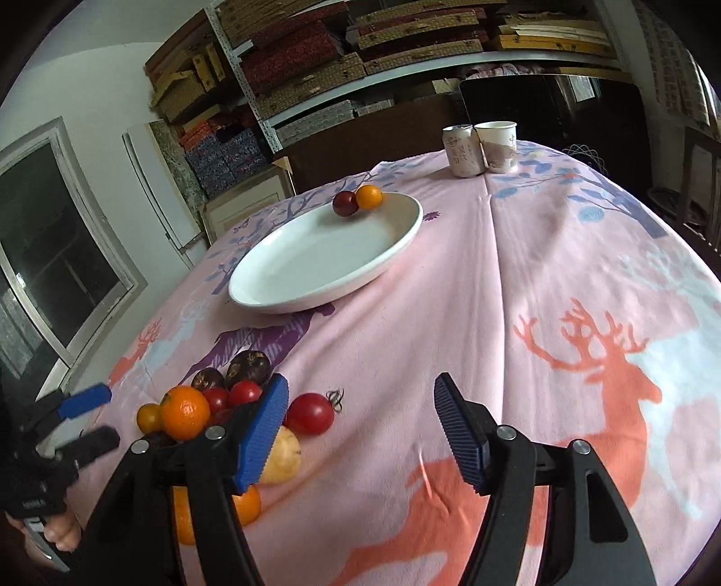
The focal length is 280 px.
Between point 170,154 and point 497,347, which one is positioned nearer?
point 497,347

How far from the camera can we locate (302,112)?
1096 millimetres

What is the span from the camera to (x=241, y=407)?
91 mm

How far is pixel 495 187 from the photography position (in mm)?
347

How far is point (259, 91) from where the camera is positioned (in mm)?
923

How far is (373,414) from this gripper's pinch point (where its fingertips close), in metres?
0.051

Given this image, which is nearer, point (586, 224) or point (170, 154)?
point (586, 224)

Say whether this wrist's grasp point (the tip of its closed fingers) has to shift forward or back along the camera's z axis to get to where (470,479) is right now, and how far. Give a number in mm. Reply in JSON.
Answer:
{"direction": "back", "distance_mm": 60}

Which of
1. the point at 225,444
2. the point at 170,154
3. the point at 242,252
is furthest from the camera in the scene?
the point at 170,154

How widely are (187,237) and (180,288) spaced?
44.89 inches

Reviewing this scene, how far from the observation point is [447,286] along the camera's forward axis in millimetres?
235

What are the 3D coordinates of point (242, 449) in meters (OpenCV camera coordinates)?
(-0.035, 0.042, 0.069)

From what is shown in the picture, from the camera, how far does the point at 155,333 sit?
15.86 inches

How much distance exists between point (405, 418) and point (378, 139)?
123.1cm

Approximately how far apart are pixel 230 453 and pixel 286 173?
4.487ft

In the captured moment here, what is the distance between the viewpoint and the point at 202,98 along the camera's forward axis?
105.1 cm

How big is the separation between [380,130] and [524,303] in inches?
45.97

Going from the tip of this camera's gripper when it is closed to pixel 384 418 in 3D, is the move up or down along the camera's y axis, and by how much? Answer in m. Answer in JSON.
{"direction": "down", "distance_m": 0.033}

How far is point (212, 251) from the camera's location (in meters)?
0.639

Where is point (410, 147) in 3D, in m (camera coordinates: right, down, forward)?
(0.209, -0.704, 1.065)

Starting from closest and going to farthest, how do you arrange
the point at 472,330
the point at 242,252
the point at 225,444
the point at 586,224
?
1. the point at 225,444
2. the point at 472,330
3. the point at 586,224
4. the point at 242,252

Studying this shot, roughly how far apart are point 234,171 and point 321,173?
58.4cm

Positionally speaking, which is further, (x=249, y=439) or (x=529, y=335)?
(x=529, y=335)

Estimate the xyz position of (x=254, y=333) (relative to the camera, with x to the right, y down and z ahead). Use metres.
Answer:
(-0.120, 0.030, 0.291)

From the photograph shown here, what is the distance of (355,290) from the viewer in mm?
278

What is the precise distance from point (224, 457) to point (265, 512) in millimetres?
111

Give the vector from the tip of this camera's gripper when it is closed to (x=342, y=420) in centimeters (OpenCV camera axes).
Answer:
(-1.5, 3.9, 4.5)
